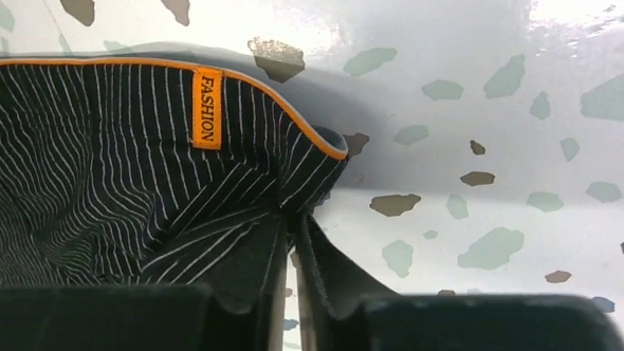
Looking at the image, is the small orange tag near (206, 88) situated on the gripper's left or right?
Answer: Should be left.
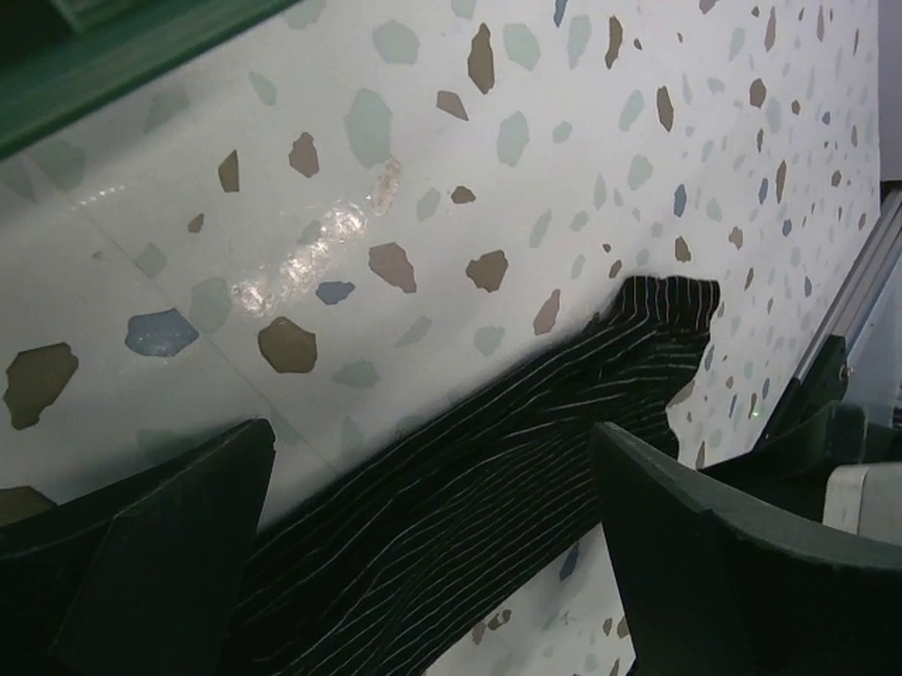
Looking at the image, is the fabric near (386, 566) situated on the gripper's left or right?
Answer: Should be left.
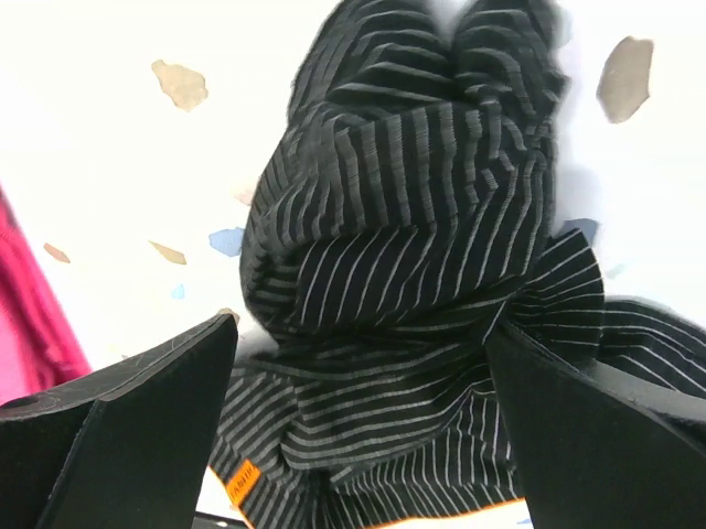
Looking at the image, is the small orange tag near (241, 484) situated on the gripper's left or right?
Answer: Should be left.
